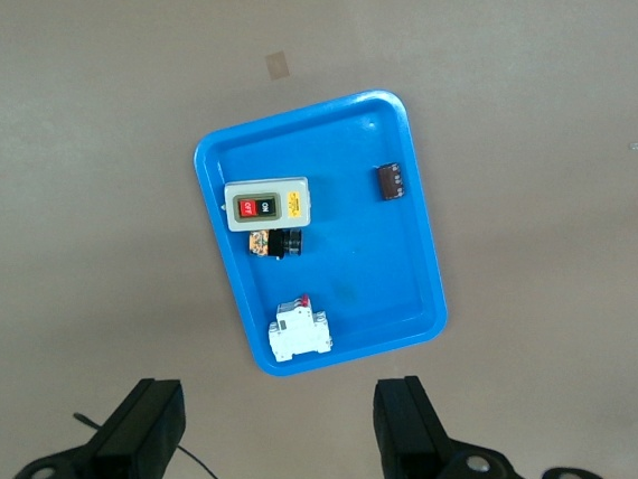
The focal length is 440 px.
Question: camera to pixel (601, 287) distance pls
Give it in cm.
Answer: 61.1 centimeters

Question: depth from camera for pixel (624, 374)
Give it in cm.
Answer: 64.3 centimeters

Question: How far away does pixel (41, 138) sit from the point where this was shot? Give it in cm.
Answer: 53.7 centimeters

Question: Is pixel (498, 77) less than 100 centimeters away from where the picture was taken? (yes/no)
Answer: yes

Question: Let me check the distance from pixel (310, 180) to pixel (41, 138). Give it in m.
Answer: 0.346 meters

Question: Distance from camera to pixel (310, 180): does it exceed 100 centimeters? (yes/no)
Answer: no

